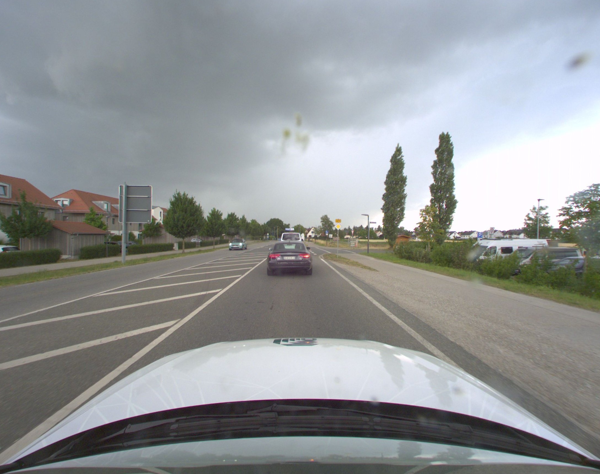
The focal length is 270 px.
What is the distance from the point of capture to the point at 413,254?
23681 mm

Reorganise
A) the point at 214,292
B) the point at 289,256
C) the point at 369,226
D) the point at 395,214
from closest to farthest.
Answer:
the point at 214,292 → the point at 289,256 → the point at 369,226 → the point at 395,214

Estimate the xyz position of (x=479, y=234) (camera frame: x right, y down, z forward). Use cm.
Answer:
(1916, -23, 2916)

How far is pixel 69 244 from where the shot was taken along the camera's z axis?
24.6m

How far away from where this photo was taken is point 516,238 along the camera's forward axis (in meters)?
23.2

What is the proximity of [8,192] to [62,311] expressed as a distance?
41.3 meters

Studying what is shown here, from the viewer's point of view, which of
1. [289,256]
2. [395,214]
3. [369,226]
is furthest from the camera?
[395,214]

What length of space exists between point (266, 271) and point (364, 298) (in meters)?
6.21

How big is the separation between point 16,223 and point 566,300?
34.9 metres

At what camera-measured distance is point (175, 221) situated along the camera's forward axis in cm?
3092

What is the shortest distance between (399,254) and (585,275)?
49.9ft

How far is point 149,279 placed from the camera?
10.00 m

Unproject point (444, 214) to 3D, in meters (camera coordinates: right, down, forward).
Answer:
(20.59, -3.16, 38.85)

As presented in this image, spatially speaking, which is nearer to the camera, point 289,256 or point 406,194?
point 289,256

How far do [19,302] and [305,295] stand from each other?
710 centimetres

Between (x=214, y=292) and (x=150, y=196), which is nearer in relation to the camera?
(x=214, y=292)

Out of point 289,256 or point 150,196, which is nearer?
point 289,256

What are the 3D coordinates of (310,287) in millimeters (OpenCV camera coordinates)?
(296, 1500, 8014)

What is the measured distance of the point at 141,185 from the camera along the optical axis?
19.7 meters

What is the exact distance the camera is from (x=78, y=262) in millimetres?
21369

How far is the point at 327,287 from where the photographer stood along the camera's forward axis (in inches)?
316

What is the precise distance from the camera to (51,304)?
19.9 ft

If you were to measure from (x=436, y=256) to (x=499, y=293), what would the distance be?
11439mm
